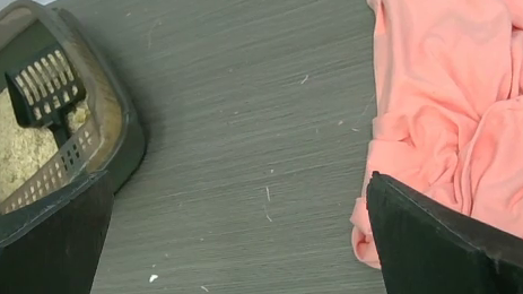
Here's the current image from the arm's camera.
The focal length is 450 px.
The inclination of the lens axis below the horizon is 57 degrees.
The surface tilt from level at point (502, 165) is 5 degrees.
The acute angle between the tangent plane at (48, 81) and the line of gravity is 67 degrees.
